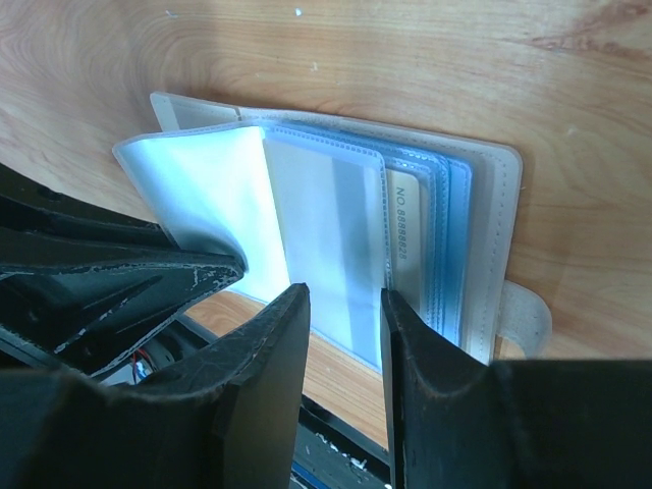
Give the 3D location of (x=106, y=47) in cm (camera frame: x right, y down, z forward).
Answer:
(-10.5, -9.5, 21.7)

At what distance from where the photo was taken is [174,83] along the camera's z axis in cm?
19.3

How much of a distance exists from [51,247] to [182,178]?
0.053 m

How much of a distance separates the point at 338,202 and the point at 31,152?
34.5 cm

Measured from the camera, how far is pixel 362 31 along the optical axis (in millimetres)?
120

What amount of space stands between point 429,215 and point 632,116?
0.188ft

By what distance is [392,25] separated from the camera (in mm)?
114

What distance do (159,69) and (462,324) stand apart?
0.543ft

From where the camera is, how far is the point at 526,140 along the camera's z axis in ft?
0.341

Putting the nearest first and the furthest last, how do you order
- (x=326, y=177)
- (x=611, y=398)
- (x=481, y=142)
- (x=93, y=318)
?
(x=611, y=398)
(x=481, y=142)
(x=326, y=177)
(x=93, y=318)

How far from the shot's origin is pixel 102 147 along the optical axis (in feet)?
0.915

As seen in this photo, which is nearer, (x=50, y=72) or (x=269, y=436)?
(x=269, y=436)

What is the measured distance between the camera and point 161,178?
182 mm

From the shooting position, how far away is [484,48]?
0.101 m

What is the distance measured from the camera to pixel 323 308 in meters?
0.188

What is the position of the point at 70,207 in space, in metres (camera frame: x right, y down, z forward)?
(-0.105, -0.015, 0.189)

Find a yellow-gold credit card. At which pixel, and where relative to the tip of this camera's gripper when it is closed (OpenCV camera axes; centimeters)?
(410, 229), offset (2.1, -2.2, -1.3)

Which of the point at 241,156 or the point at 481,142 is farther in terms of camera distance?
the point at 241,156
